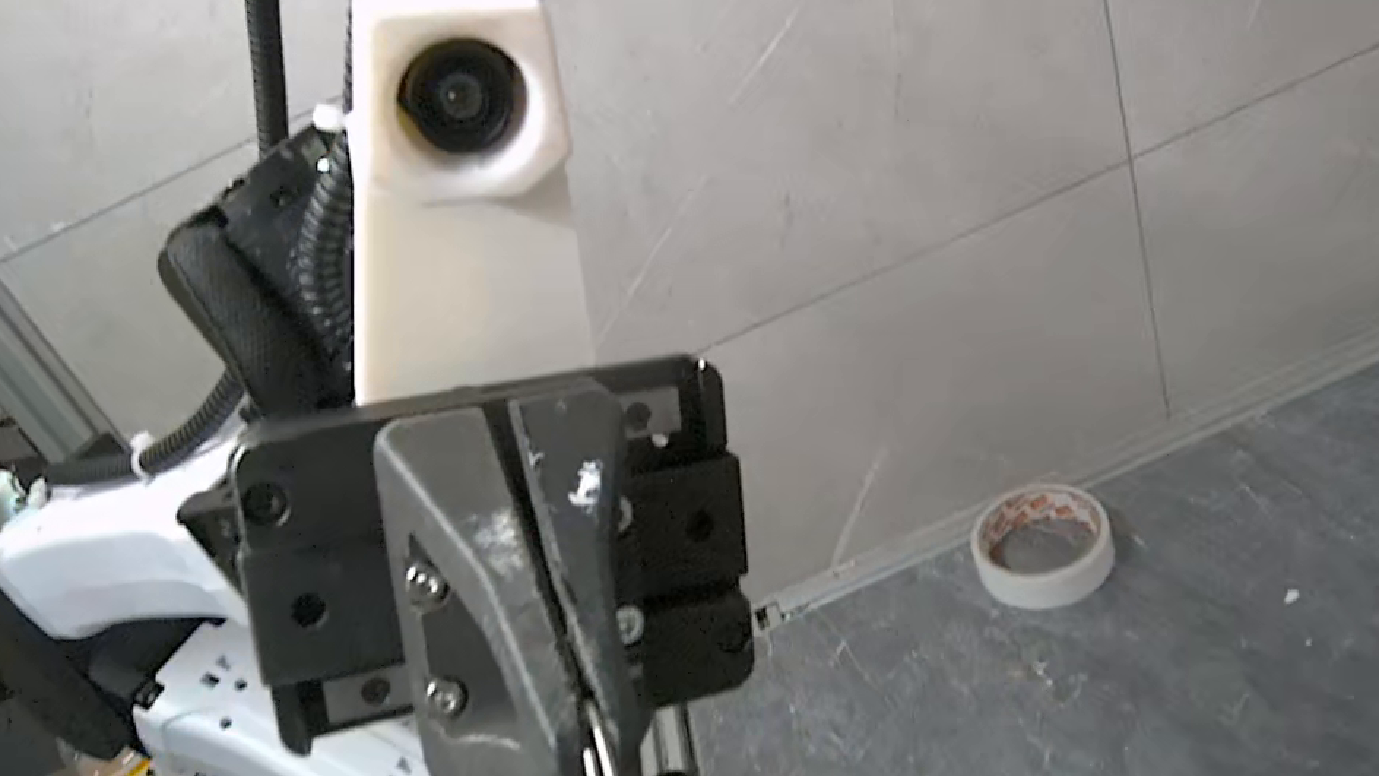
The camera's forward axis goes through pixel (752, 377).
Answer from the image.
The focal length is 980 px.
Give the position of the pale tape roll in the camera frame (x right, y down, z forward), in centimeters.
23.9, 10.1, 68.0

